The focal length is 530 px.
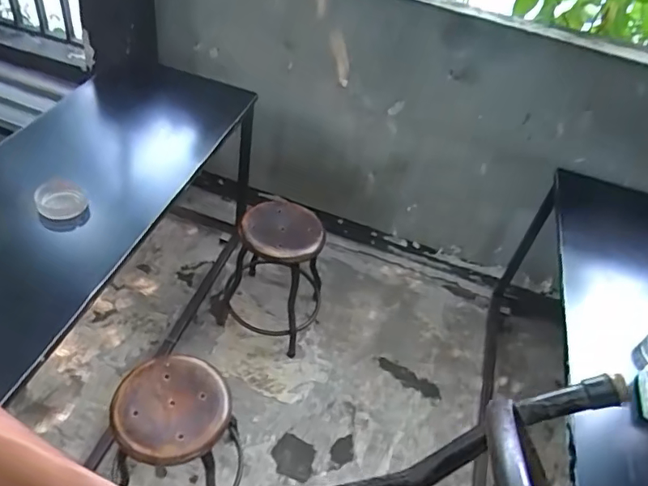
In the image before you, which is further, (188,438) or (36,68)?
(36,68)

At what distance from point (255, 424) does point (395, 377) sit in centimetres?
47.0

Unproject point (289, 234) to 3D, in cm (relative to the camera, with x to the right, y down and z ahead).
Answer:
(-9.6, -2.3, 148.0)

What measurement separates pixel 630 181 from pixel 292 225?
96.8 cm

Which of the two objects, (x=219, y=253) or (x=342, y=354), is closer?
(x=342, y=354)

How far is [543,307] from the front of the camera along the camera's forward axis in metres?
1.83

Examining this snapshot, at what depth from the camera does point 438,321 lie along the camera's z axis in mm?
1819

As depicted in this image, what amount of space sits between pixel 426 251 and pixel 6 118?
1457mm

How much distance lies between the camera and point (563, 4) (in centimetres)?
145.7

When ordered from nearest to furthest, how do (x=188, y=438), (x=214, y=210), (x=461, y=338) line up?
(x=188, y=438) → (x=461, y=338) → (x=214, y=210)

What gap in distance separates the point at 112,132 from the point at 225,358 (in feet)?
4.52

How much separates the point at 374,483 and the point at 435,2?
114.4 centimetres

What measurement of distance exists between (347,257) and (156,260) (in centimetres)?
67.8

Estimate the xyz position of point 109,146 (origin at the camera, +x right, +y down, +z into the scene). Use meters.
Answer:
(-1.000, -0.451, 2.463)

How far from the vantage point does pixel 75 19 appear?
1757 mm

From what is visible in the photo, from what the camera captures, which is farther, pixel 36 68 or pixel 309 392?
pixel 36 68

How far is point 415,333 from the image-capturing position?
179.0 centimetres

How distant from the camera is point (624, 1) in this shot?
1486mm

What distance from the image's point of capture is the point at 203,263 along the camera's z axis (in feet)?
6.16

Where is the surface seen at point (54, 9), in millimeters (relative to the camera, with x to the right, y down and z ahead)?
(-991, -859, 1938)

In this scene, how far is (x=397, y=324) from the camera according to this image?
1.79 metres

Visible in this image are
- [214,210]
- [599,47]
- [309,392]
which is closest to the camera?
[599,47]

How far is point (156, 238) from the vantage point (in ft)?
6.07
